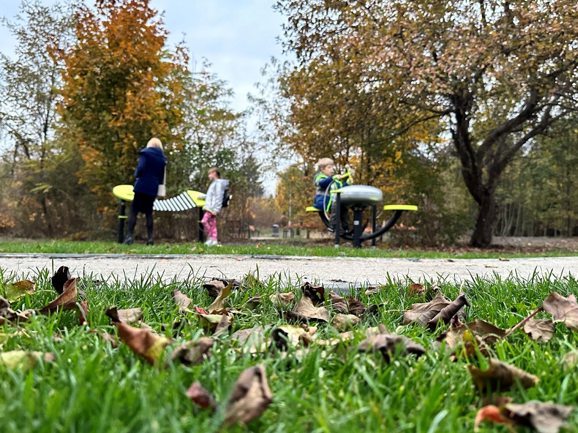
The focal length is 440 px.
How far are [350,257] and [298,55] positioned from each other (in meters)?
6.94

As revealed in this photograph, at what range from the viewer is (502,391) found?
1.01 meters

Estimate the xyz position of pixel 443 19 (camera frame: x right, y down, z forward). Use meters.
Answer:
(3.43, -4.35, 9.87)

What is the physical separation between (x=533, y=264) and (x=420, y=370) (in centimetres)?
488

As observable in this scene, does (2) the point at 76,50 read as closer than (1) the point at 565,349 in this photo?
No

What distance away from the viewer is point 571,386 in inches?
41.0

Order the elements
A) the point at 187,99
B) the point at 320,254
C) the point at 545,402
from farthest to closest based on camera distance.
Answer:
the point at 187,99 → the point at 320,254 → the point at 545,402

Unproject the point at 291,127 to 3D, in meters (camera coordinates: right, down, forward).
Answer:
(0.10, -3.18, 15.92)

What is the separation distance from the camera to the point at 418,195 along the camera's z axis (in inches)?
498

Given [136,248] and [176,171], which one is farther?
[176,171]

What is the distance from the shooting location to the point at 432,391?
3.04ft

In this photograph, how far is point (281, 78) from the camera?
47.4 ft

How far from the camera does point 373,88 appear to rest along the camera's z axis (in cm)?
1033

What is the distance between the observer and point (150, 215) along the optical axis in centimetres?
855

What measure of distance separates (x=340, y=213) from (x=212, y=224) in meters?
2.69

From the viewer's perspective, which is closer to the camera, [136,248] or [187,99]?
[136,248]

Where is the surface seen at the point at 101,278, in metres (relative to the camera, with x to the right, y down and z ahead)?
(-1.03, 0.34, 2.42)

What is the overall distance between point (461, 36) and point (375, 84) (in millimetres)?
2221

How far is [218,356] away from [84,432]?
1.53ft

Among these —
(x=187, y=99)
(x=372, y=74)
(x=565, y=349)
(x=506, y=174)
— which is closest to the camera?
(x=565, y=349)

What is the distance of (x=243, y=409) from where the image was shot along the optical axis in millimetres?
821

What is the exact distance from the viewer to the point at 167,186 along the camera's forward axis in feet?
41.7

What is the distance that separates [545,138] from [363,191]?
1005cm
